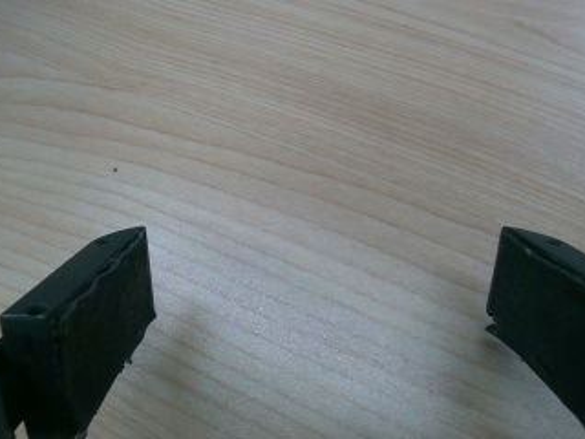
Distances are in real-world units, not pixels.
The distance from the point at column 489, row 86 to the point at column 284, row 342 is five inches.
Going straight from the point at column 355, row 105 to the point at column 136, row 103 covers three inches.
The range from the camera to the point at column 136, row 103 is six inches.
